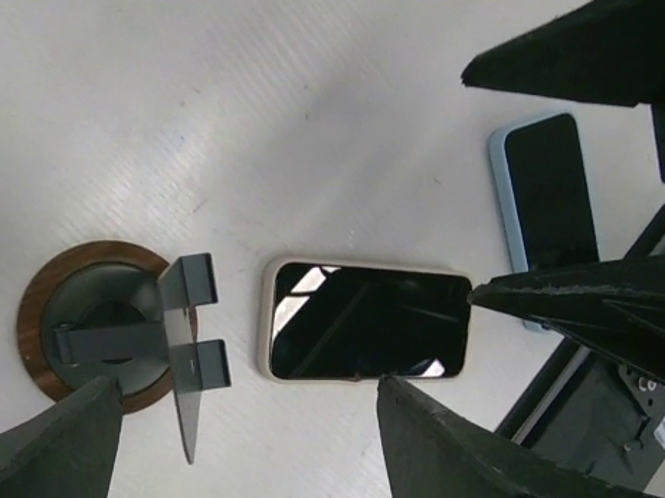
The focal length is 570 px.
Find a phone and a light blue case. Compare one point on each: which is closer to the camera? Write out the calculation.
Phone: pixel (340, 321), depth: about 34.2 cm
Light blue case: pixel (497, 141), depth: about 37.7 cm
Compare the depths: 34.2 < 37.7
Closer: phone
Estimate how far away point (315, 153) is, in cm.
33.5
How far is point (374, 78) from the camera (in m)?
0.34
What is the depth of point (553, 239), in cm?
39.9
